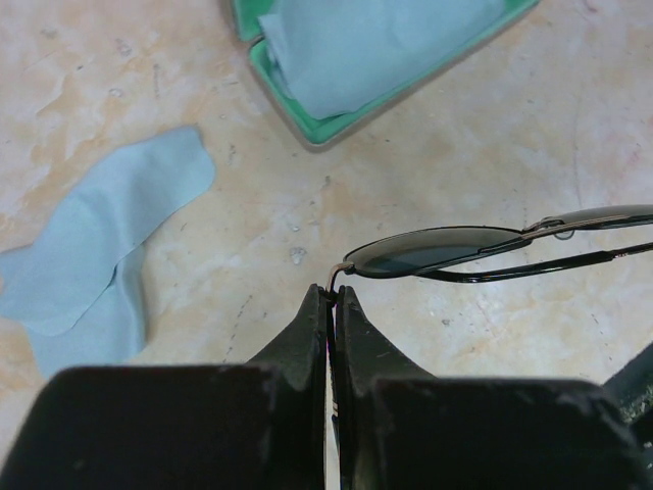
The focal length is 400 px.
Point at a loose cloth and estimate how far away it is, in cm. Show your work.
Location: (92, 245)
Endpoints: (29, 340), (214, 167)
Size in pixels = √((214 − 29)² + (340 − 167)²) = 253 px
Physical size ≈ 12.8 cm
Distance from the camera = focal length × physical size / size in pixels = 400 × 12.8 / 253 = 20.2 cm
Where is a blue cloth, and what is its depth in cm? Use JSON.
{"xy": [378, 51], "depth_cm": 22.0}
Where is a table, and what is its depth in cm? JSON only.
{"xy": [459, 153], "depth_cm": 22.7}
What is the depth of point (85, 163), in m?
0.21
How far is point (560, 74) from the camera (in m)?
0.24
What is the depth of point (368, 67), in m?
0.22
